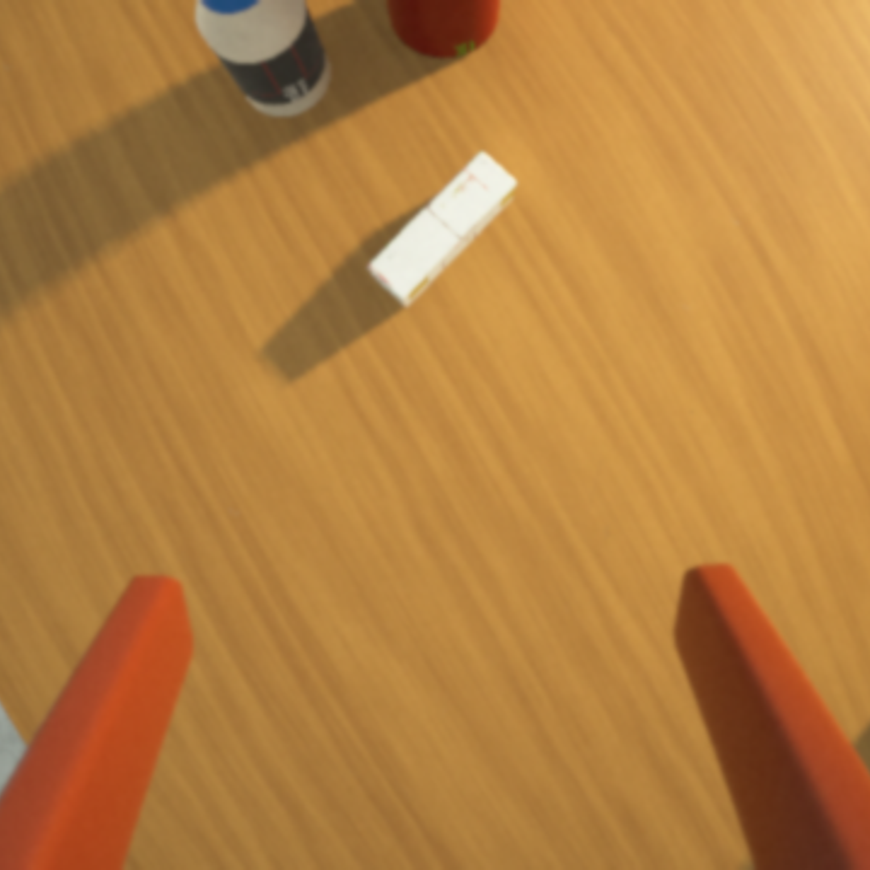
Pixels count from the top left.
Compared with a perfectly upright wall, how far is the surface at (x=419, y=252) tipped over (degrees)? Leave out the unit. 90
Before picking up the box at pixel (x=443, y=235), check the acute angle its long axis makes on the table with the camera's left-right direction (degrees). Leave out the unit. 46
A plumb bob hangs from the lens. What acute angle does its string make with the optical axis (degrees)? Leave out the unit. 3
